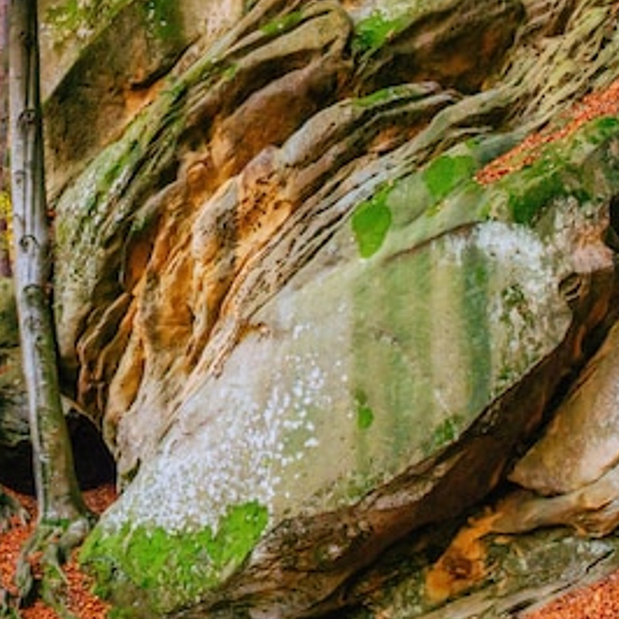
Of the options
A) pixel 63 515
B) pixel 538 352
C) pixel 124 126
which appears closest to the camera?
pixel 538 352

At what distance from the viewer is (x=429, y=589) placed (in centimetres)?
865

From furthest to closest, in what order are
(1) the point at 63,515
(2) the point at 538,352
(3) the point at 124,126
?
(3) the point at 124,126, (1) the point at 63,515, (2) the point at 538,352

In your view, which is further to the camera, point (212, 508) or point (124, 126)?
point (124, 126)

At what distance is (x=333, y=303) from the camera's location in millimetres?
9062

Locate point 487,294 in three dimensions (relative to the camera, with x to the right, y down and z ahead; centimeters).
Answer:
(149, -15, 854)

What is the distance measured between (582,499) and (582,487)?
0.31ft

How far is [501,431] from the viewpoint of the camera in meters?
8.39

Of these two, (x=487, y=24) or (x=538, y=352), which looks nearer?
(x=538, y=352)

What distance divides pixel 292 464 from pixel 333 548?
780mm

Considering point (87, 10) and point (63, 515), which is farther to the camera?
point (87, 10)

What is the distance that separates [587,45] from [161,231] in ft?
16.8

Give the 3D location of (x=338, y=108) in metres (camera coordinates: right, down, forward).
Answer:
(0.30, -2.23, 10.48)

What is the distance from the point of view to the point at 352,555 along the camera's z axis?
846cm

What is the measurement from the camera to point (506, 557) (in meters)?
8.58

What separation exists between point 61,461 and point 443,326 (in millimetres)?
4641

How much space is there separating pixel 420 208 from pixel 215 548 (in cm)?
369

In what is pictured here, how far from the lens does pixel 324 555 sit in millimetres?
8408

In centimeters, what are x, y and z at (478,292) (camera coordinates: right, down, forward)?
(142, -17, 857)

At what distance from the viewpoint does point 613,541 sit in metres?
8.24

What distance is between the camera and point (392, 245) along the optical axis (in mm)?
9111

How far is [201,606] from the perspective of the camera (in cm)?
864

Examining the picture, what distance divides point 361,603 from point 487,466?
1650 millimetres
